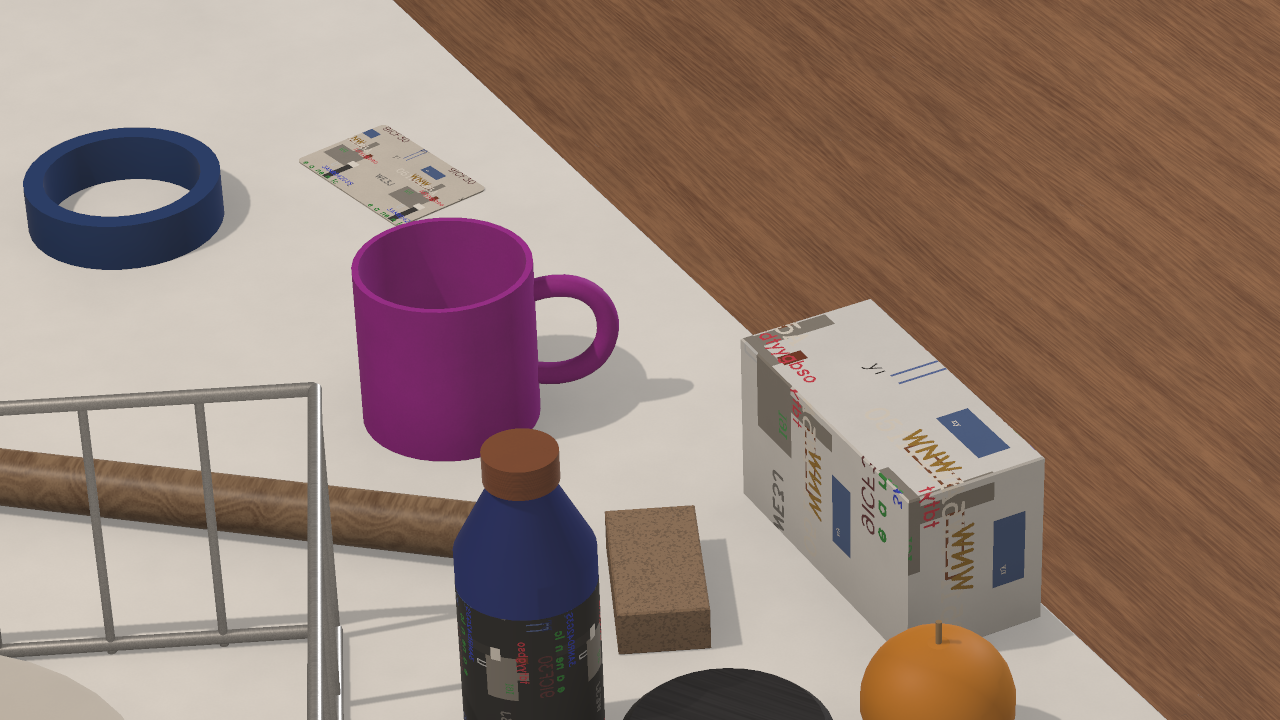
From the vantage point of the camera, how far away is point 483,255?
185.0 centimetres

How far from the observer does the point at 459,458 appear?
1.822 m

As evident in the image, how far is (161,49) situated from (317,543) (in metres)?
0.652

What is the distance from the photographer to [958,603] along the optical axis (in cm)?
168.5

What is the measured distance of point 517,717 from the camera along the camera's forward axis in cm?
160.0

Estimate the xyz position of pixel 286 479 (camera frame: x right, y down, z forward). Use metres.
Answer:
(-0.156, 0.053, 1.814)

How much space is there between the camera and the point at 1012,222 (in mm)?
3295

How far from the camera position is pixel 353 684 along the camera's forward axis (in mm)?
1688

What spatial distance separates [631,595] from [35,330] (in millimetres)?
375

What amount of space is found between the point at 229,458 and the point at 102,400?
192mm

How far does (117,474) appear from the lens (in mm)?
1778

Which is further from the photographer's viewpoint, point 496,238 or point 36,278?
point 36,278

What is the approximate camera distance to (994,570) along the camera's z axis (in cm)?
168.6

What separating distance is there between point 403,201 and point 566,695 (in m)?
0.470

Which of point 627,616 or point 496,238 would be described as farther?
point 496,238

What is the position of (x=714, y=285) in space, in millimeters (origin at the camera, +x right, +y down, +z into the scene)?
(58, -58, 3229)

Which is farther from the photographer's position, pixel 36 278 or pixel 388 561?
pixel 36 278
